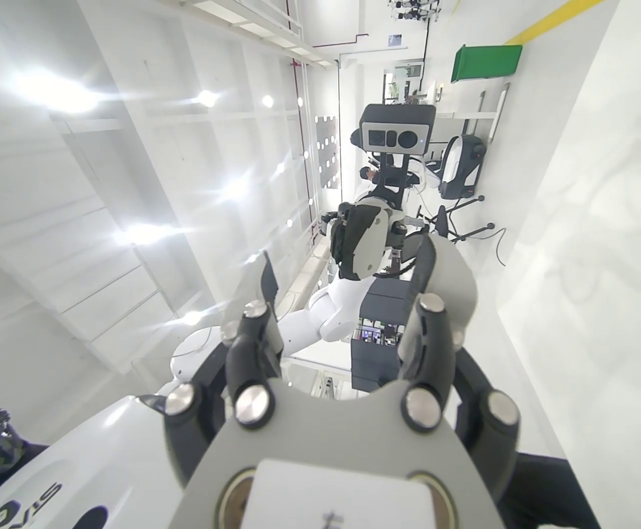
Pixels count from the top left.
> I need to know: is point column 193, row 148 nearer the camera than point column 309, row 287 is?
yes
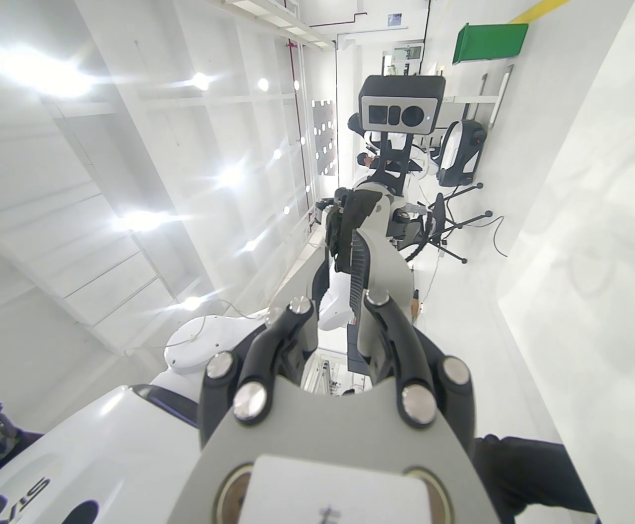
> I need to know: is point column 143, row 124 nearer the camera than point column 484, row 228 is?
no
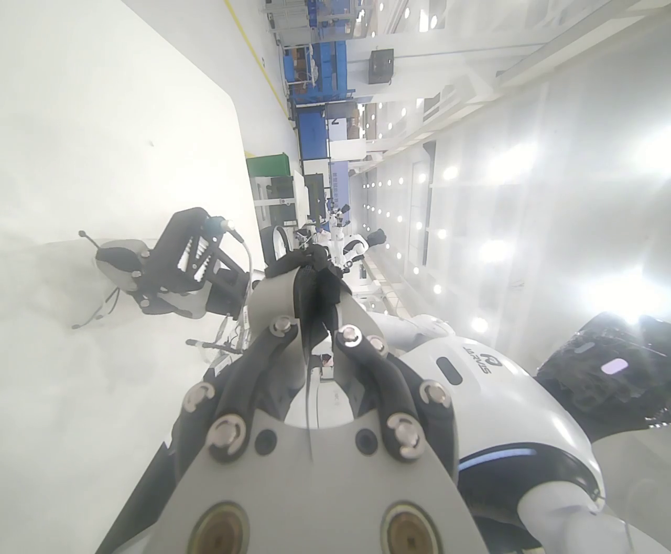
> I need to know: is point column 424, row 353 nearer the camera than point column 544, row 432 is?
no
